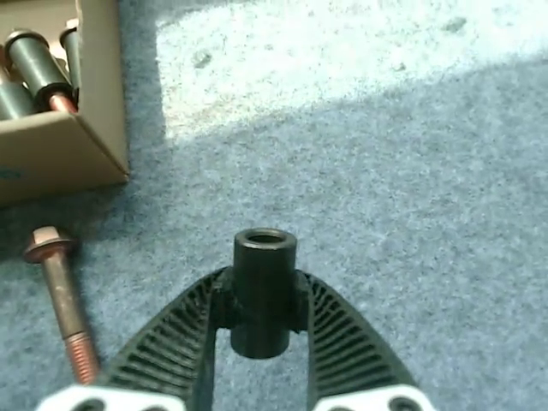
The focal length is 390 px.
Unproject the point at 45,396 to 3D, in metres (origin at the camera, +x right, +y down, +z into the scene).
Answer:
(-0.092, 0.074, 0.149)

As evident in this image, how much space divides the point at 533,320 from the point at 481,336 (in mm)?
23

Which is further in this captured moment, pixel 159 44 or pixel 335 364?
pixel 159 44

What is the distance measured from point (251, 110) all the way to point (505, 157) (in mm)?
125

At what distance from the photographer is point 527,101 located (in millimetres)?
196

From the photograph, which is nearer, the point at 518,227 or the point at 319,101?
the point at 518,227

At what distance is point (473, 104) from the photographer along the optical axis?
196 millimetres

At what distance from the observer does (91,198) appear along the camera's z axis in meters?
0.18

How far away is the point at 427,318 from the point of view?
157 millimetres

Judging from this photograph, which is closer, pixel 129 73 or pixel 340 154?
pixel 340 154

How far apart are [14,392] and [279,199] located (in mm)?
131

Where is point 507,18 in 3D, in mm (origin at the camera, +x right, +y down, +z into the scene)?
(126, -106, 218)

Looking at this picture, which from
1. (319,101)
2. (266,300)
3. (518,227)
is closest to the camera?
(266,300)

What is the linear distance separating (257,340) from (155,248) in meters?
0.08

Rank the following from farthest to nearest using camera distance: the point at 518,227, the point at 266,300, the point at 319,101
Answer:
the point at 319,101
the point at 518,227
the point at 266,300

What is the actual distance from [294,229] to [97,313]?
0.293ft

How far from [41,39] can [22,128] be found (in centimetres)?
9.0

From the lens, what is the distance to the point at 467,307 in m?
0.16

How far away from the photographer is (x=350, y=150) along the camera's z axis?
0.19 metres

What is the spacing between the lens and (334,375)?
8.1 cm

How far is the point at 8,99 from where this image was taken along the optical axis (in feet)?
0.59

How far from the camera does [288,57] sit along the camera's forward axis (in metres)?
0.21

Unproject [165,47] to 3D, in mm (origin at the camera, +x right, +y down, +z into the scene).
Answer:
(-65, -87, 213)
